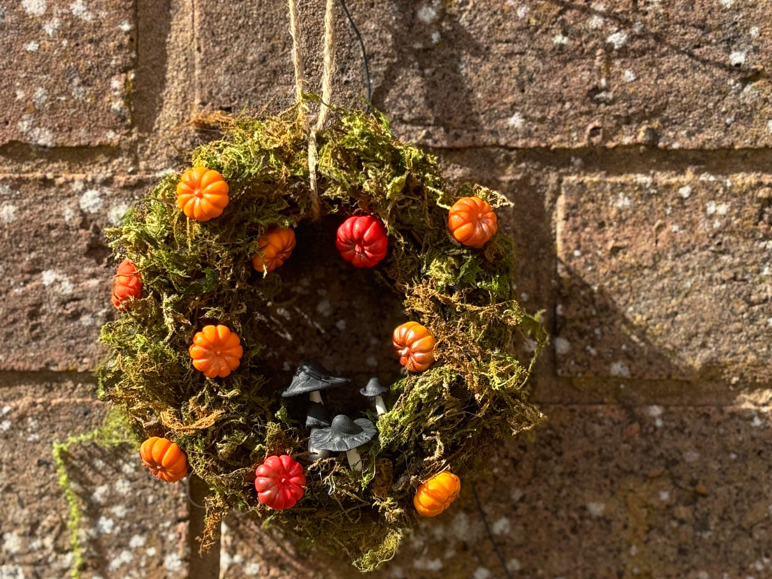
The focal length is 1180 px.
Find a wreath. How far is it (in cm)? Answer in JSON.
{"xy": [273, 409], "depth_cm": 38.8}
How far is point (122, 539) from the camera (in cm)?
42.1
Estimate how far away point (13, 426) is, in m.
0.422
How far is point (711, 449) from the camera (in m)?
0.415
